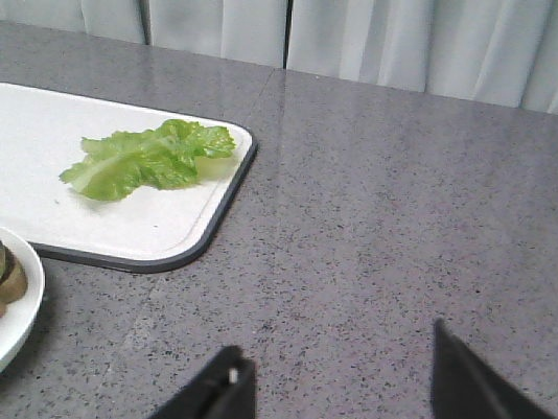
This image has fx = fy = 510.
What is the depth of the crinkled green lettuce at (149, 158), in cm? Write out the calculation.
Actual size ≈ 14.6 cm
Endpoints: (59, 176), (234, 142)
Size in the image = sqrt((234 - 59)^2 + (176 - 142)^2) = 178 px
Depth = focal length * actual size / size in the image = 510 * 14.6 / 178 = 41.8 cm
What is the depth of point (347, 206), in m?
0.47
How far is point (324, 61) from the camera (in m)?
0.72
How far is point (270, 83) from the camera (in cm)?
67.9
